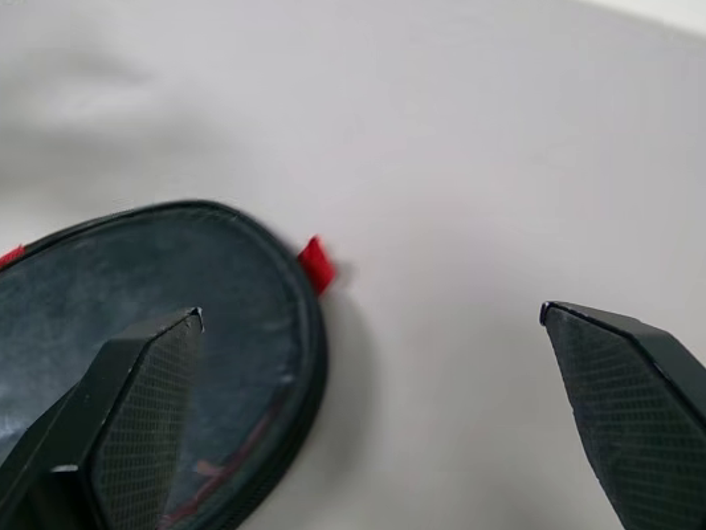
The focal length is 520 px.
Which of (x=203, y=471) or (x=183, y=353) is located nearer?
(x=183, y=353)

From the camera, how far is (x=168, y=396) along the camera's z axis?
8.2 cm

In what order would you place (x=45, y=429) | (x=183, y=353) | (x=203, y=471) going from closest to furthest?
(x=45, y=429), (x=183, y=353), (x=203, y=471)

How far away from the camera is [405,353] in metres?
0.208

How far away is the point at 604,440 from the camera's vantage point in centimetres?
8.4

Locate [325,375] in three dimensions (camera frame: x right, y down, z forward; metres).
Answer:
(-0.011, 0.042, 0.195)

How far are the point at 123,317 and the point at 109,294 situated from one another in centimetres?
1.8

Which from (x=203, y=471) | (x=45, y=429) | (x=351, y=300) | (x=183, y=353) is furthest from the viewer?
(x=351, y=300)

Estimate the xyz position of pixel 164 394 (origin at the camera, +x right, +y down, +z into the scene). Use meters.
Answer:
(-0.030, 0.020, 0.080)

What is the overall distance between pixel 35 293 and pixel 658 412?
0.245 meters

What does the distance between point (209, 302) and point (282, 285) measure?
32 millimetres

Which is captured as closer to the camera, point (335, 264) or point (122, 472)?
point (122, 472)

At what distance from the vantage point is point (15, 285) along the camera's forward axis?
233 mm

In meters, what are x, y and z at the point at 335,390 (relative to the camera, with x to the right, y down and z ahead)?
(-0.007, 0.048, 0.201)

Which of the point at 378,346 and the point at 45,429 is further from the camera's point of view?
the point at 378,346

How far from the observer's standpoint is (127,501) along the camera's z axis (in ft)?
0.214

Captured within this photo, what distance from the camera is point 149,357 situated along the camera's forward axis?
7.4 cm

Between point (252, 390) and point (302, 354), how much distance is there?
0.022m

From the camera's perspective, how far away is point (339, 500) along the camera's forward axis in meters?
0.173

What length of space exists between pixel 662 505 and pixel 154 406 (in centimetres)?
7.1

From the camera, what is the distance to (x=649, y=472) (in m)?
0.073

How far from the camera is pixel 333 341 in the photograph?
218 millimetres

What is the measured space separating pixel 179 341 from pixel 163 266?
0.153 meters
